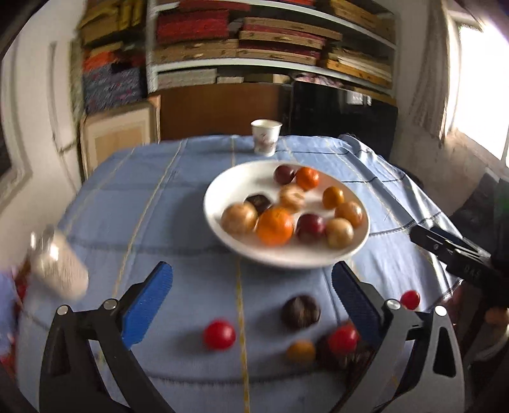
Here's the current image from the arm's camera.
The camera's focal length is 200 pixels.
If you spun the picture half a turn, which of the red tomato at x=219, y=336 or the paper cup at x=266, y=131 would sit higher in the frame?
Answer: the red tomato
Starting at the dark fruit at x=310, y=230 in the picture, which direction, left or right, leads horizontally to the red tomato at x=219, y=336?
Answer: left
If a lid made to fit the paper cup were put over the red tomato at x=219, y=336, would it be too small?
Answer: no
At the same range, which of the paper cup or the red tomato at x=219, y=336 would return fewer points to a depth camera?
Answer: the red tomato
